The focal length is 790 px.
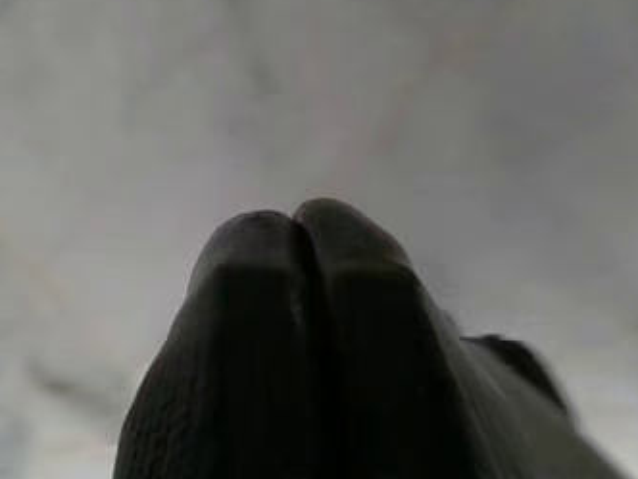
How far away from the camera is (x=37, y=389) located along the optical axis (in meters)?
0.68

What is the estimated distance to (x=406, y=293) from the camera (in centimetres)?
7.3

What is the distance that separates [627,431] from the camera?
665mm

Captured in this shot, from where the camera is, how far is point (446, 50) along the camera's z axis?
661 millimetres

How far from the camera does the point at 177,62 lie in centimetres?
66.8

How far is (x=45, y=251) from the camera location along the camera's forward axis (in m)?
0.67

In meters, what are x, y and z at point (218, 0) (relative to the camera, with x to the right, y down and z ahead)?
(-0.089, -0.211, 0.666)

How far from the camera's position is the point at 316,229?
8.7cm

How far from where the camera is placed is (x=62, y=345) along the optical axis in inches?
26.52

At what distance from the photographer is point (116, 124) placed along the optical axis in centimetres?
67.4
